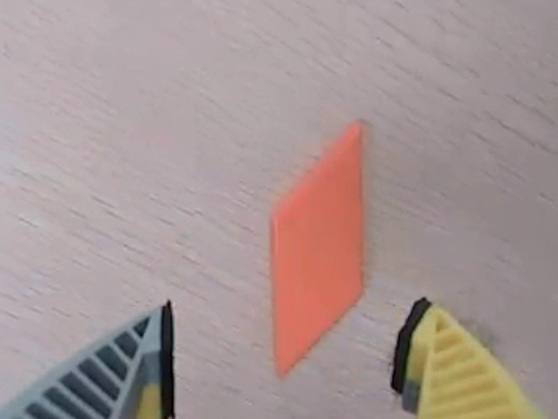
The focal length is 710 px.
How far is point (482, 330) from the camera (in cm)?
20.6
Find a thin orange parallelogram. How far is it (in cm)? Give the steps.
Position in the image: (318, 249)
Endpoints: (270, 248), (364, 249)
Size in the image = sqrt((364 - 270)^2 + (249 - 248)^2) = 94 px
Actual size: about 2.6 cm
Distance from the camera = focal length * actual size / size in the image = 710 * 2.6 / 94 = 19.6 cm
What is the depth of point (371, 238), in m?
0.199
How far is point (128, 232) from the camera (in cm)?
19.8
